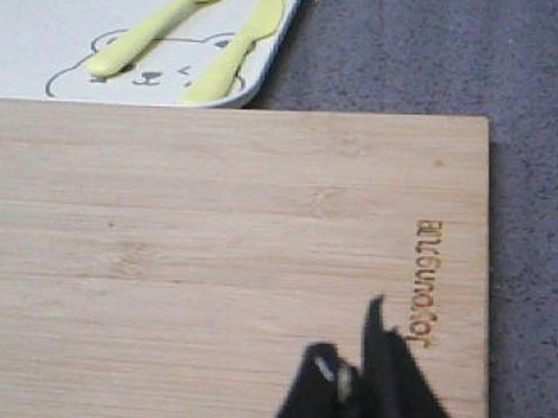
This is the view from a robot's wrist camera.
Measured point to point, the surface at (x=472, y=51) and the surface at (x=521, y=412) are 27cm apart.
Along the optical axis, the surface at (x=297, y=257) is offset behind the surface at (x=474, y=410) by 7cm.
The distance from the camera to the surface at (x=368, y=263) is 32cm.
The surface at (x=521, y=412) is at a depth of 28cm.
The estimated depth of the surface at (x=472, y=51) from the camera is 49cm.
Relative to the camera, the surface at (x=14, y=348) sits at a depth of 31cm.
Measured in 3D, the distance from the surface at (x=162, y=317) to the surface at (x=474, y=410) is 12cm.
